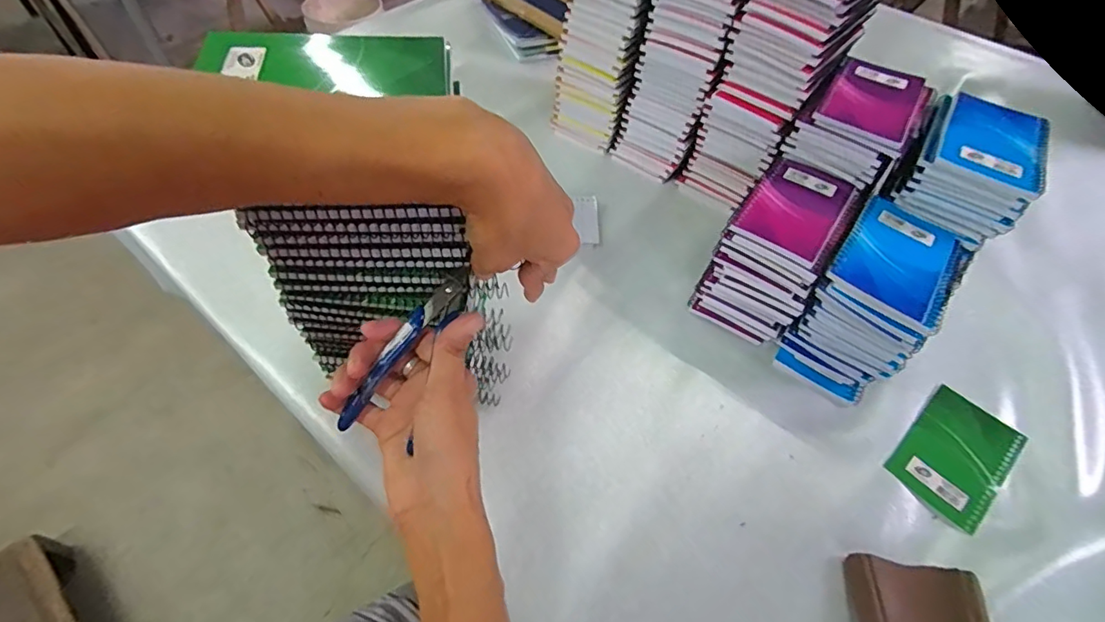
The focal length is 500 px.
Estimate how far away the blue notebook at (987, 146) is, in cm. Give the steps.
Endpoints: (940, 124), (1046, 166)
True size ≈ 10.8 cm
Apparent size = sqrt((1046 - 940)^2 + (166 - 124)^2) = 114 px
Depth = focal length * true size / apparent size = 500 * 10.8 / 114 = 47.4 cm
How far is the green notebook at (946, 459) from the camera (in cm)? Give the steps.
Endpoints: (985, 411), (925, 506)
True size ≈ 10.3 cm
Apparent size = sqrt((985 - 925)^2 + (506 - 411)^2) = 112 px
Depth = focal length * true size / apparent size = 500 * 10.3 / 112 = 46.0 cm
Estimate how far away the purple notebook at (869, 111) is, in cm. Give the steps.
Endpoints: (829, 85), (918, 120)
True size ≈ 9.4 cm
Apparent size = sqrt((918 - 829)^2 + (120 - 85)^2) = 96 px
Depth = focal length * true size / apparent size = 500 * 9.4 / 96 = 49.0 cm
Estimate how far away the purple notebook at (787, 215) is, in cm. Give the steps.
Endpoints: (758, 184), (846, 229)
True size ≈ 9.6 cm
Apparent size = sqrt((846 - 758)^2 + (229 - 184)^2) = 99 px
Depth = focal length * true size / apparent size = 500 * 9.6 / 99 = 48.5 cm
